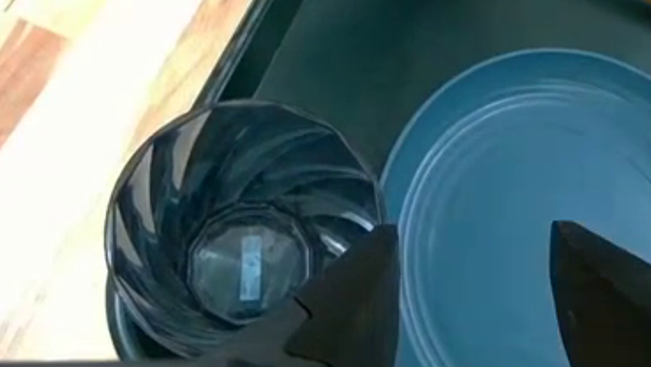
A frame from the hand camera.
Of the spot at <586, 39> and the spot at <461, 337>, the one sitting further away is the spot at <586, 39>.
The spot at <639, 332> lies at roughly 6.6 centimeters from the camera.
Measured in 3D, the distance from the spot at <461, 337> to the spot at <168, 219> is 15.9 centimeters.
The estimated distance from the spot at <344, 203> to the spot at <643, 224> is 21.2 centimeters.
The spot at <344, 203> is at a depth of 23.4 centimeters.
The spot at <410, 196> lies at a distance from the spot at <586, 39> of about 18.5 centimeters.
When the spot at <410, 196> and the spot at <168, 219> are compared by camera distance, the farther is the spot at <410, 196>.
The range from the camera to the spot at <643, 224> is 33.0 centimeters.
